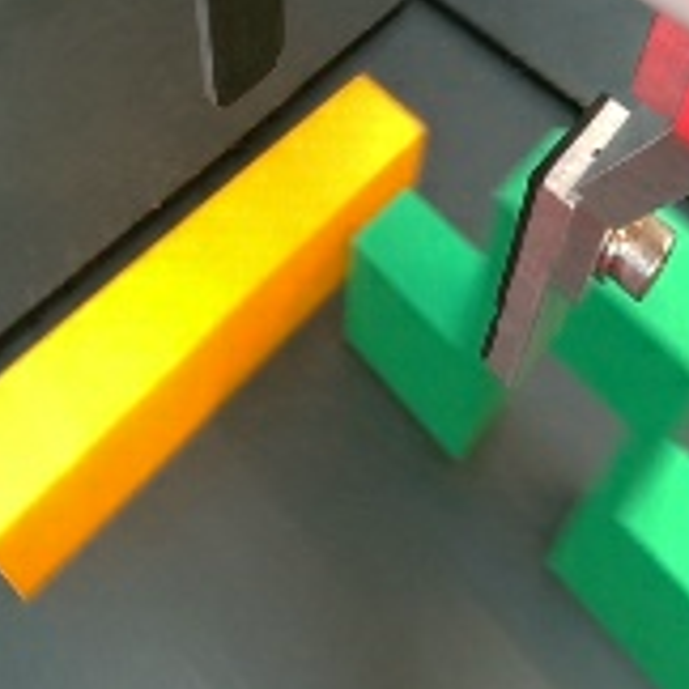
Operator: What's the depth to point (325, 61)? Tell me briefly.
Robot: The depth at point (325, 61) is 13in.
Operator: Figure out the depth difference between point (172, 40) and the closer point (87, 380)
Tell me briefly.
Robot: In this image, point (172, 40) is behind point (87, 380) by roughly 3in.
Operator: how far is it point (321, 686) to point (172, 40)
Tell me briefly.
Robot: The estimated distance from point (172, 40) to point (321, 686) is 8in.
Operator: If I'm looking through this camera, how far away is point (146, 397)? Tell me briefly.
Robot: Point (146, 397) lies at roughly 9in from the camera.
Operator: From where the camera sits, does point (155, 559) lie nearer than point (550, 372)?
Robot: yep
